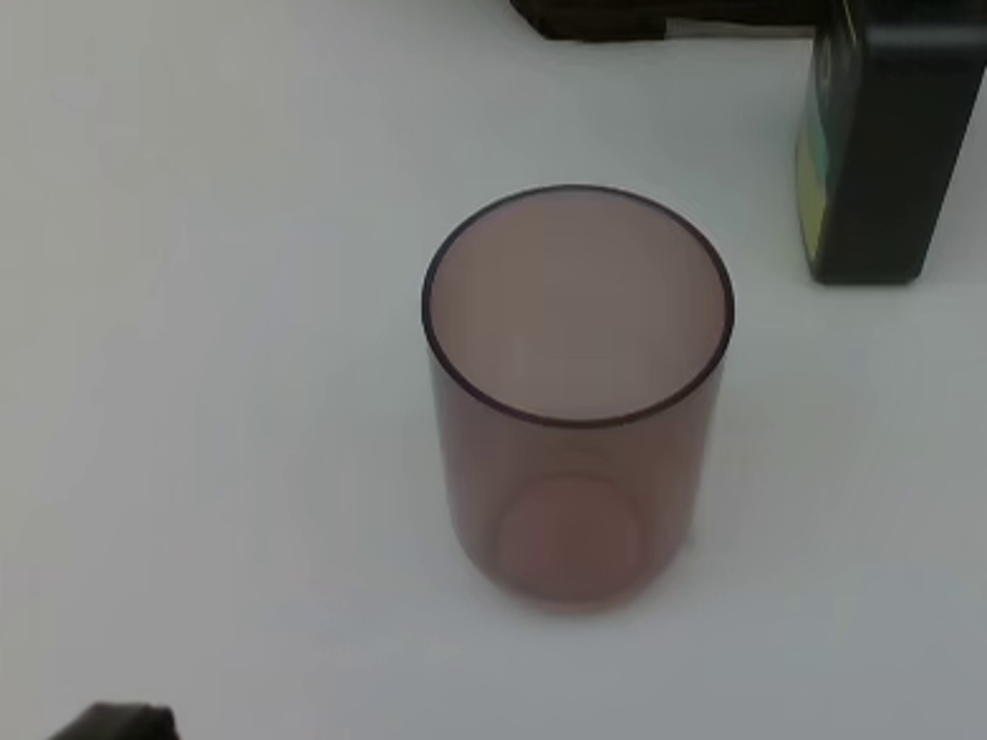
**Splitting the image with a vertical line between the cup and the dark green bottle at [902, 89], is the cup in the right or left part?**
left

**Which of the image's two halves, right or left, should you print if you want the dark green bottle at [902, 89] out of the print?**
left

